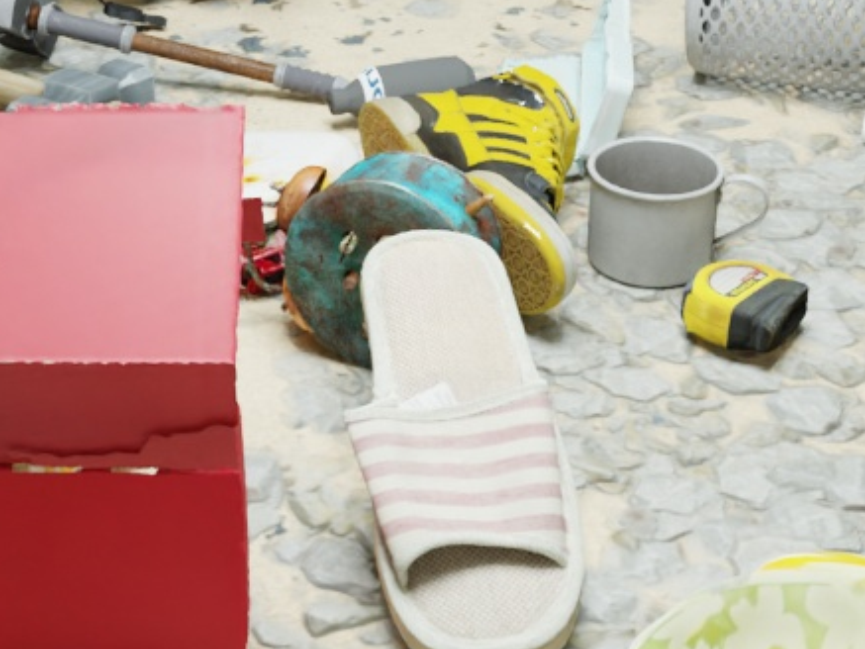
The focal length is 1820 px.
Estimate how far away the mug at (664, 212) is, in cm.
115.3
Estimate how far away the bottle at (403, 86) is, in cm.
136.2
